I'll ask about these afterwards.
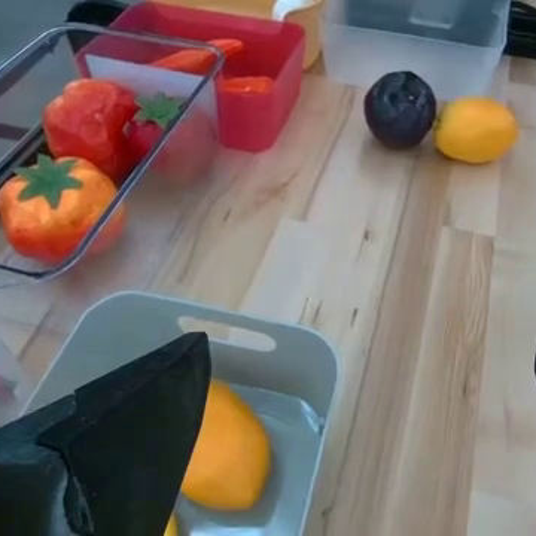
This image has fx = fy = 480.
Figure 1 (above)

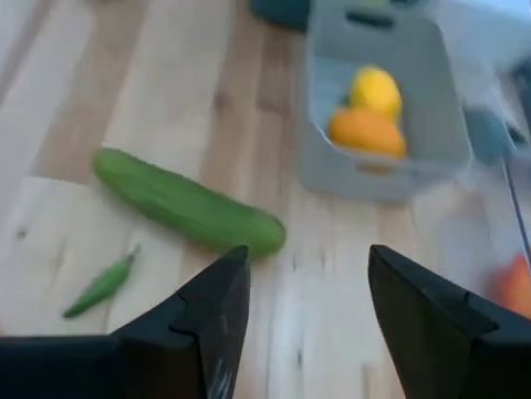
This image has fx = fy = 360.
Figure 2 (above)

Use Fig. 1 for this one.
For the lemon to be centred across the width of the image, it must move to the left.
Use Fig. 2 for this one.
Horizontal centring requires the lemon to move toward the left.
